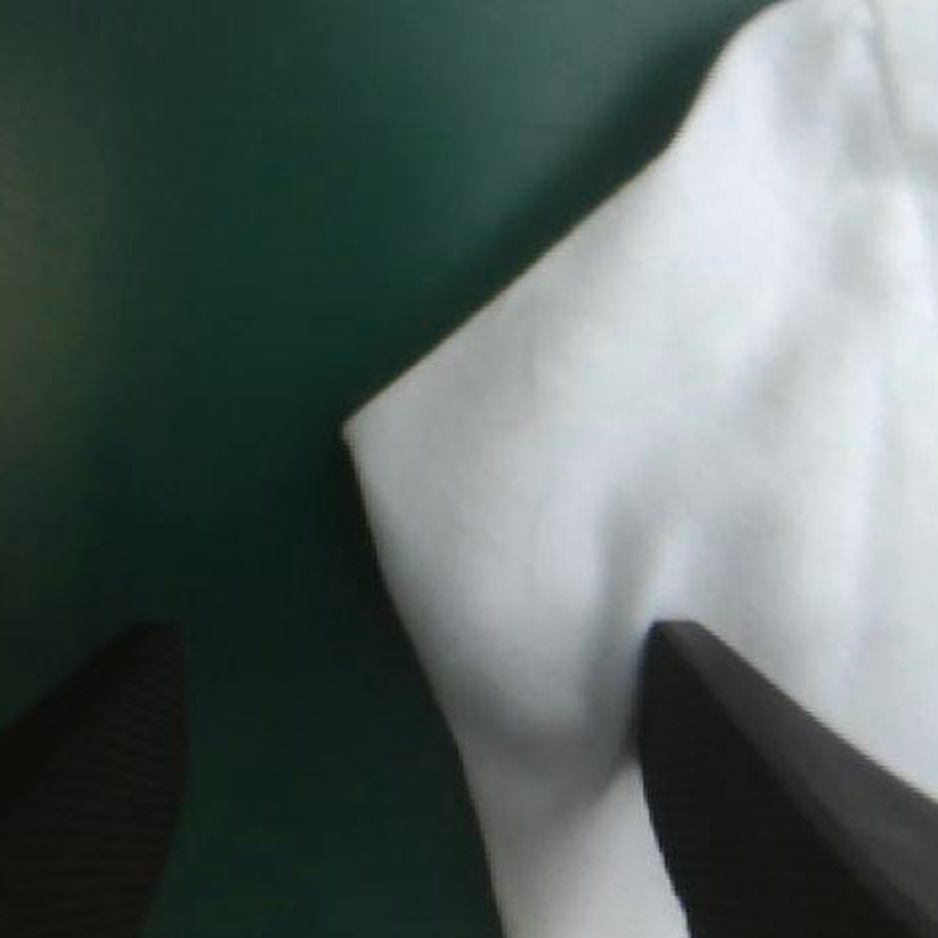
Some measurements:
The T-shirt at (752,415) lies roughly 55mm from the fingertips.
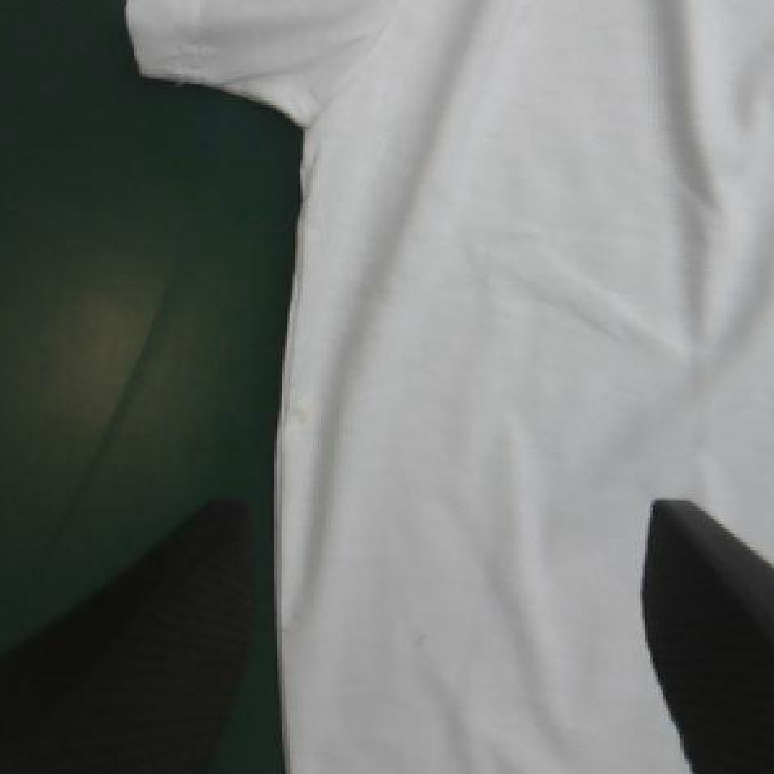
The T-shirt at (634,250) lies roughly 185mm from the fingertips.
